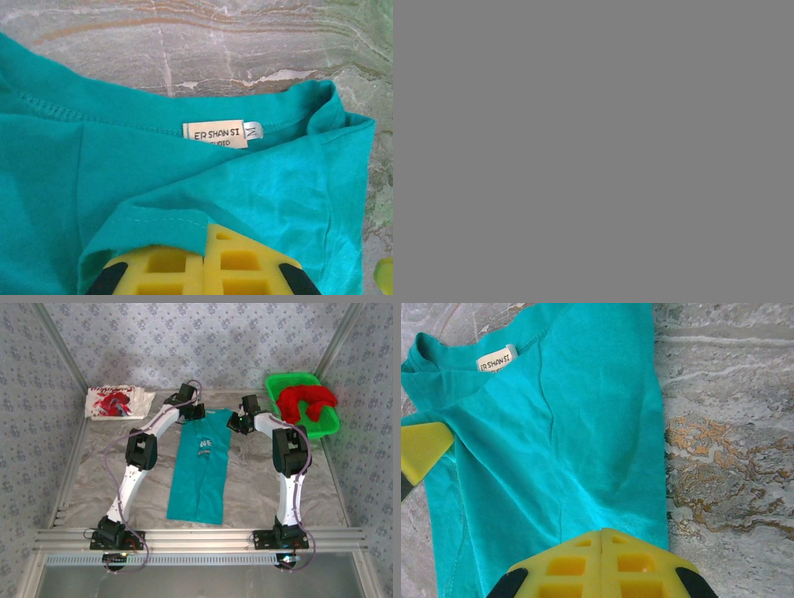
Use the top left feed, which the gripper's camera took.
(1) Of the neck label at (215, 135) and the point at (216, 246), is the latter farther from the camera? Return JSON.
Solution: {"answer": false}
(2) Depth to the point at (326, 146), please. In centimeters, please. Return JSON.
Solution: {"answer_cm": 14.7}
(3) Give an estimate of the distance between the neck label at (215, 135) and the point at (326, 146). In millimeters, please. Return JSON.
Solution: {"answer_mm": 73}
